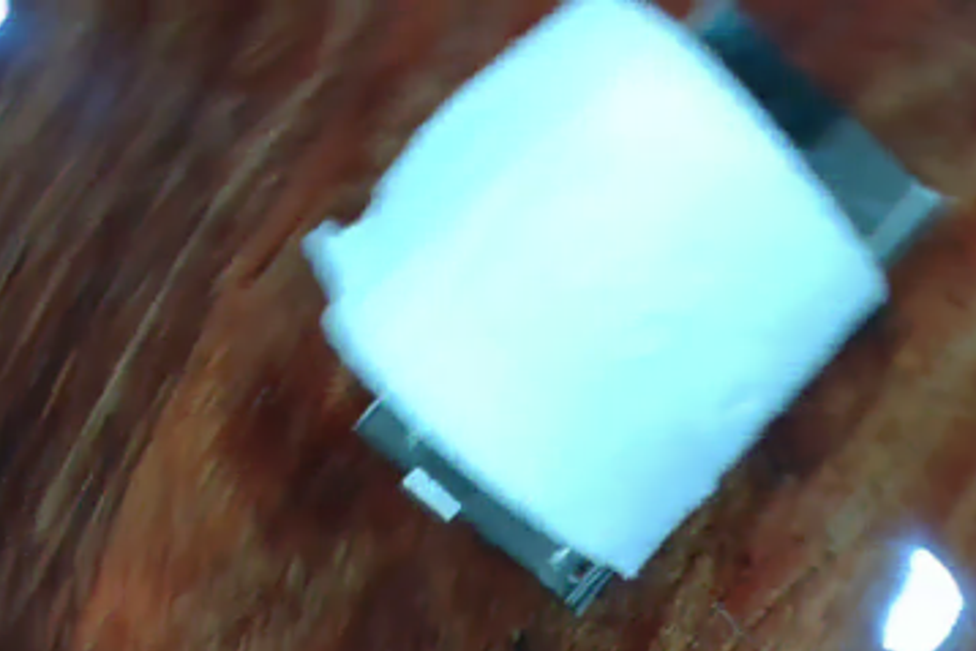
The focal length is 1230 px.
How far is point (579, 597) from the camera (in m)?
0.426
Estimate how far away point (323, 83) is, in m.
0.421
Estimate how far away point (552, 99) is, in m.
0.310
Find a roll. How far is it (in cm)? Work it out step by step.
Position in the image: (598, 273)
Opposite edges: (431, 446), (762, 114)
Size in pixels = √((762 − 431)² + (446 − 114)²) = 469 px
Actual size ≈ 11.4 cm
Distance from the camera = focal length × actual size / size in pixels = 1230 × 11.4 / 469 = 29.9 cm
